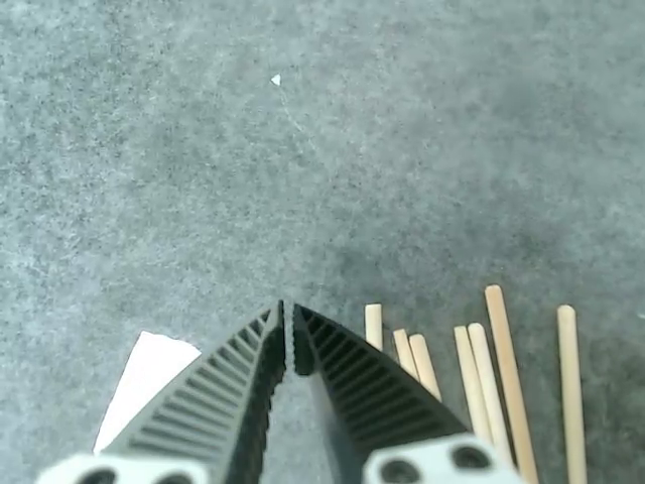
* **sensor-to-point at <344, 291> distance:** 171 millimeters.
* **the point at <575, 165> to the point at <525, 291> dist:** 51 millimeters.
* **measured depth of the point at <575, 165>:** 171 millimeters.
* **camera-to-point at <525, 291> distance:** 169 millimeters.
